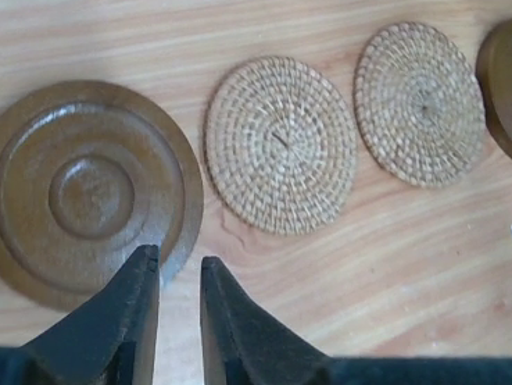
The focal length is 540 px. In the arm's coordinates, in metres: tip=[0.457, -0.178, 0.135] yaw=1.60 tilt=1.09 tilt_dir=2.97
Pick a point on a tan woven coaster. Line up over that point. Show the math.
Tan woven coaster: pixel (280, 134)
Where the gripper would land: (95, 274)
Error right in the picture: about 0.099 m
Error up in the picture: about 0.081 m
Picture right, in the arm's axes = (cos(yaw), sin(yaw)) = (cos(1.60), sin(1.60)) = (-0.029, 1.000)
Picture up, in the arm's axes = (-sin(yaw), cos(yaw)) = (-1.000, -0.029)
Move = error right * picture right + error up * picture up = 0.099 * (-0.029, 1.000) + 0.081 * (-1.000, -0.029) = (-0.084, 0.097) m
Goal = tip + move = (0.457, -0.178) + (-0.084, 0.097) = (0.373, -0.081) m
Length of the move = sqrt((-0.084)^2 + 0.097^2) = 0.128 m
Lined up before the move (within 0.02 m)? 0.128 >= 0.02, so no
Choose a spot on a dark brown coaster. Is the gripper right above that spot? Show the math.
Dark brown coaster: pixel (86, 173)
Where the gripper would land: (95, 274)
Error right in the picture: about -0.008 m
Error up in the picture: about 0.047 m
Picture right, in the arm's axes = (cos(yaw), sin(yaw)) = (cos(1.60), sin(1.60)) = (-0.029, 1.000)
Picture up, in the arm's axes = (-sin(yaw), cos(yaw)) = (-1.000, -0.029)
Move = error right * picture right + error up * picture up = -0.008 * (-0.029, 1.000) + 0.047 * (-1.000, -0.029) = (-0.047, -0.009) m
Goal = tip + move = (0.457, -0.178) + (-0.047, -0.009) = (0.410, -0.187) m
Length of the move = sqrt((-0.047)^2 + (-0.009)^2) = 0.048 m
Lined up (within 0.02 m)? 0.048 >= 0.02, so no
